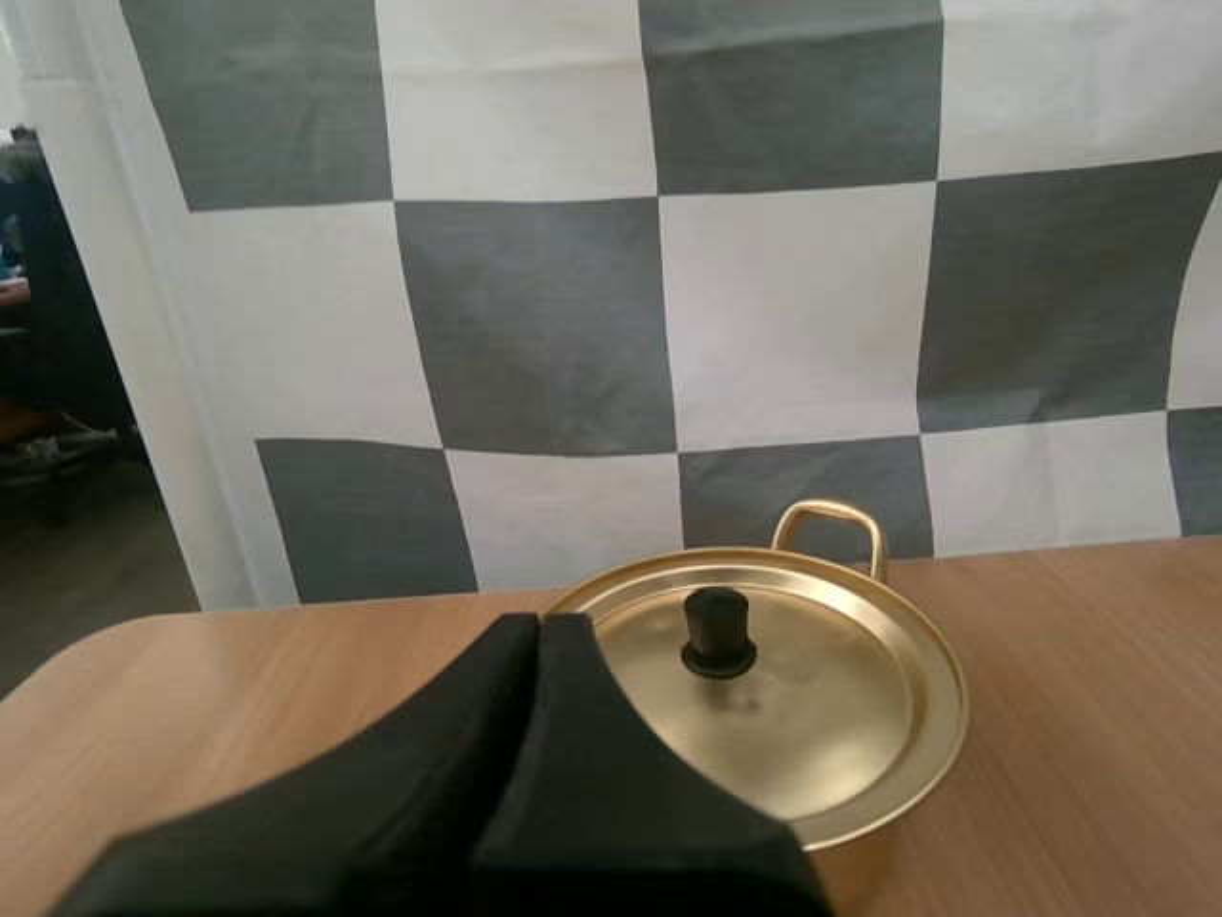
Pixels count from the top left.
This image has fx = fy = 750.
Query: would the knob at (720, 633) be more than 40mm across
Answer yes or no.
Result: no
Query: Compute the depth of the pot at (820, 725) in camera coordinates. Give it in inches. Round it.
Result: about 10in
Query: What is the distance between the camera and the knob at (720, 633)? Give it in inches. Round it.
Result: about 10in
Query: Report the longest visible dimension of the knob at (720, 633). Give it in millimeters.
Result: about 33mm
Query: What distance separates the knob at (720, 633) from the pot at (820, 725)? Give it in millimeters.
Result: about 45mm
